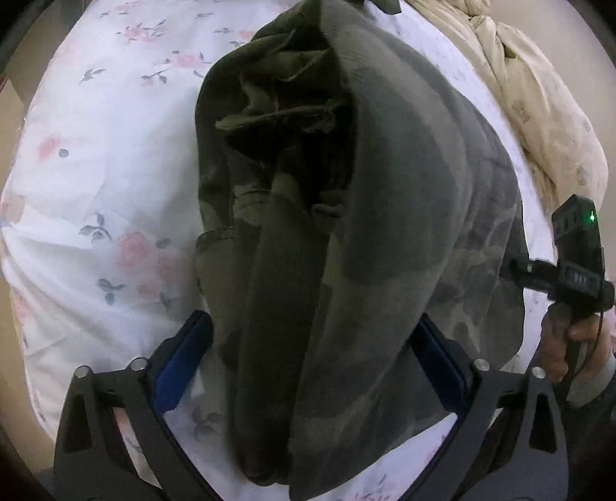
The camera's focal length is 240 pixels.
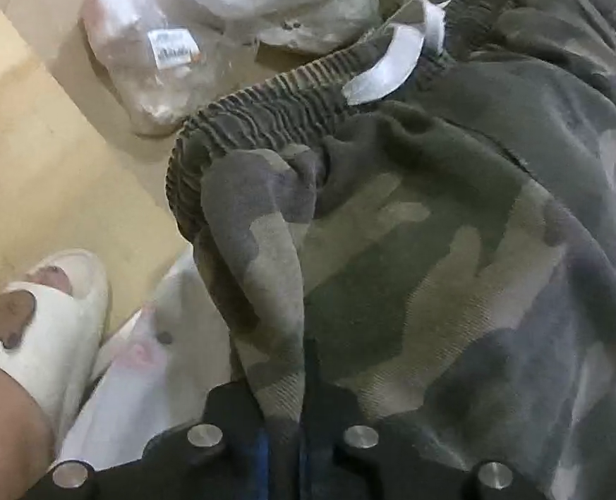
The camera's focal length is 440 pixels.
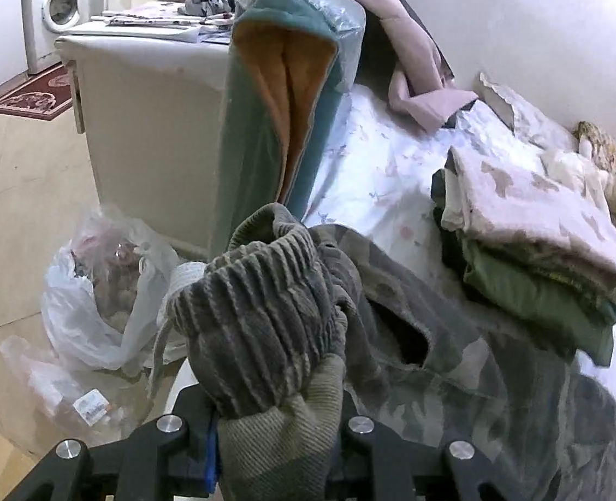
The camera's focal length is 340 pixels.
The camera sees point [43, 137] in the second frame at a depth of 15 inches.
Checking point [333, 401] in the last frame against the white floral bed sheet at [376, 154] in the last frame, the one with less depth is point [333, 401] in the last frame.
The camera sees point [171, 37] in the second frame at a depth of 20 inches.
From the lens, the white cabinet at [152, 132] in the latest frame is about 18 inches away.
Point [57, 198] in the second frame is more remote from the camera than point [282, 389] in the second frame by 12 inches.
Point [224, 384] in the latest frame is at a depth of 3 inches.
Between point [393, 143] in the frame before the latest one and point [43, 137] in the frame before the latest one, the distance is 16 inches.
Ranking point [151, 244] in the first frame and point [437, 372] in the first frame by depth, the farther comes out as point [151, 244] in the first frame.
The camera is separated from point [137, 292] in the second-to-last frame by 16 inches.
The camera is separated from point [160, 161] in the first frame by 5 inches.
